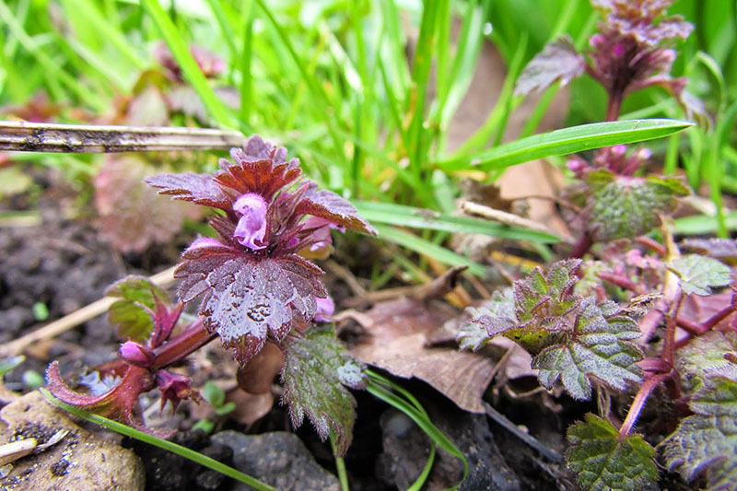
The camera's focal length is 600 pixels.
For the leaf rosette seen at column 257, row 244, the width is 3.3 cm.
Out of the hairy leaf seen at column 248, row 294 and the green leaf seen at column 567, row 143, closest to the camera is the hairy leaf.
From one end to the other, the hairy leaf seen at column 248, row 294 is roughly 2.1 cm.
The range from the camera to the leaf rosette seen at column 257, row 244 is 9.1 cm.
